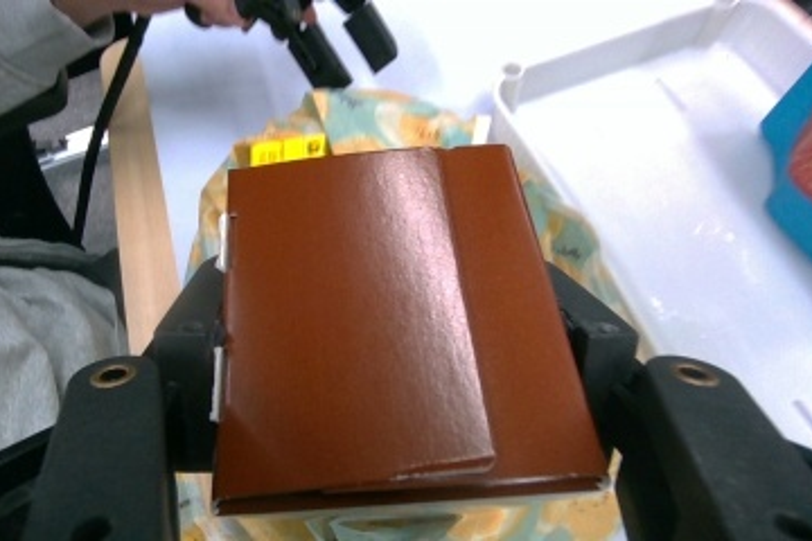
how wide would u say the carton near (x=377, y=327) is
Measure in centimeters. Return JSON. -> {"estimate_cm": 5.5}
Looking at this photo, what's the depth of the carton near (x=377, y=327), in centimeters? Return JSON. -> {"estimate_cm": 8.0}
